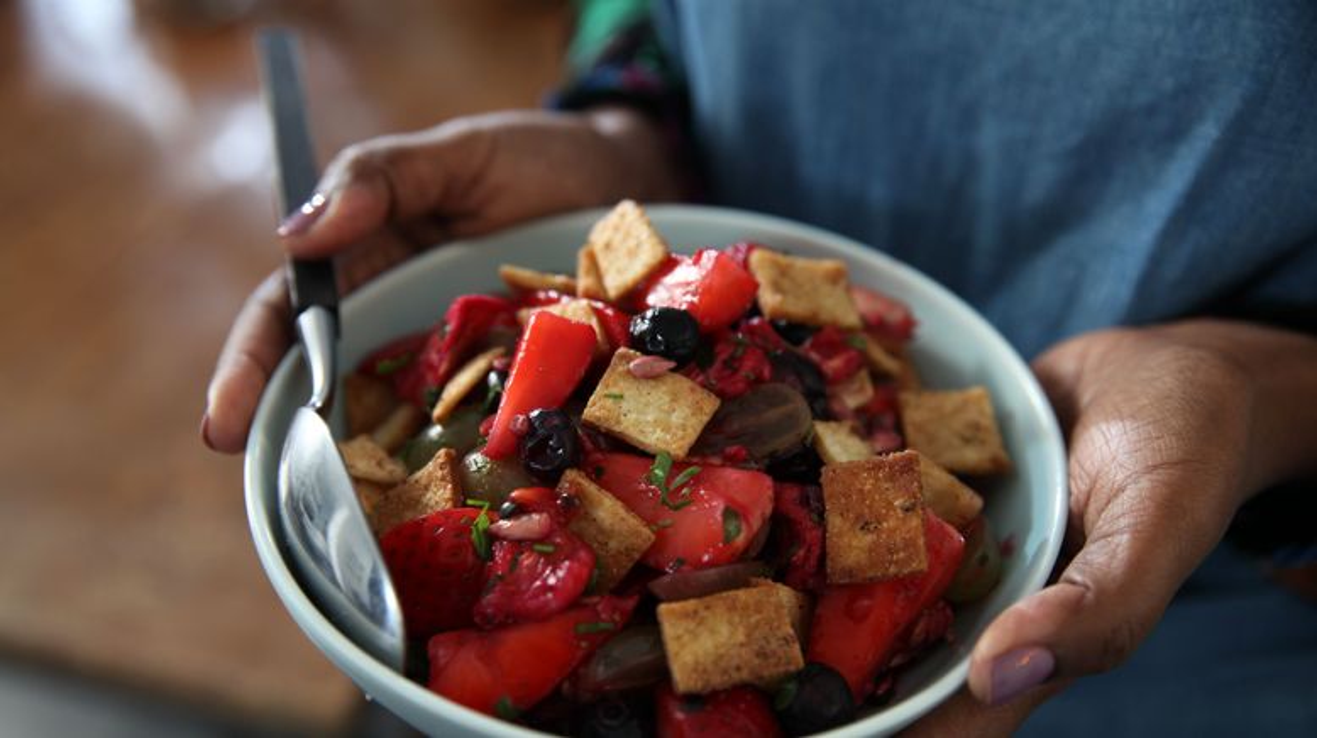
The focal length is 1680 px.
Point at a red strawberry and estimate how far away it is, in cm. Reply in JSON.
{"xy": [522, 655], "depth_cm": 38.2}
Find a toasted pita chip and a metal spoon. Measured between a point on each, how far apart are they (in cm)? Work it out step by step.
Toasted pita chip: at (874, 518), depth ~ 40.0 cm
Metal spoon: at (308, 437), depth ~ 41.4 cm
Gap in the image plane ~ 13.9 cm
Depth gap = 41.4 - 40.0 = 1.4 cm
Straight-line distance = sqrt(gap in the image plane**2 + depth gap**2) = sqrt(13.9**2 + 1.4**2) = 14.0 cm
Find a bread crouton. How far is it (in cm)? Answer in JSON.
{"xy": [730, 640], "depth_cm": 38.2}
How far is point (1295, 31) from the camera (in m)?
0.452
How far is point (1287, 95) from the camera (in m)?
0.462
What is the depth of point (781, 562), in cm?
41.6
